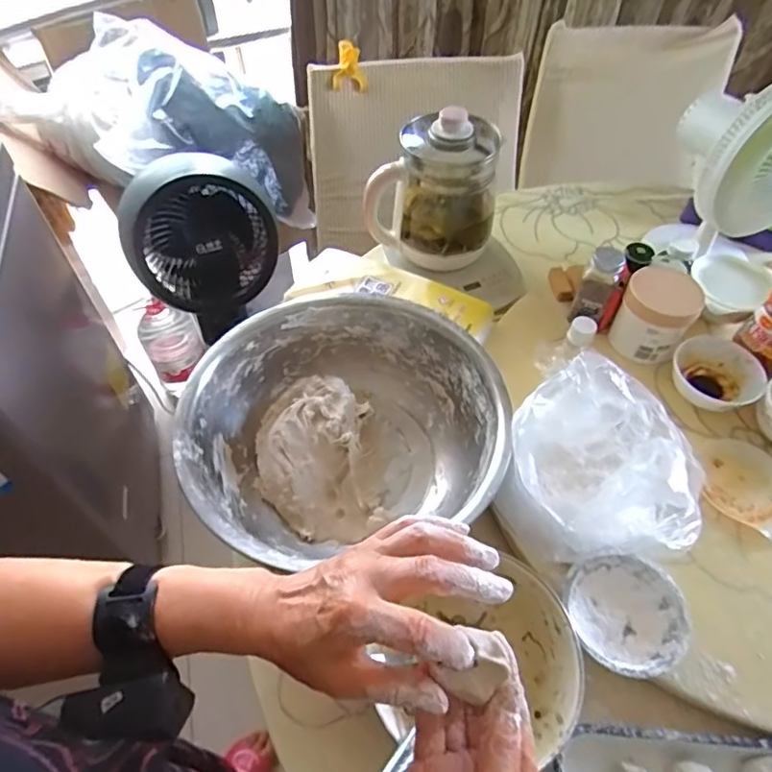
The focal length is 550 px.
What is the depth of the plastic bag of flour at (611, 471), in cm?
60.9
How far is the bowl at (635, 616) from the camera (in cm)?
57.0
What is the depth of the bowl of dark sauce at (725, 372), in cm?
75.2
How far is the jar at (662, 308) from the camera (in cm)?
78.6
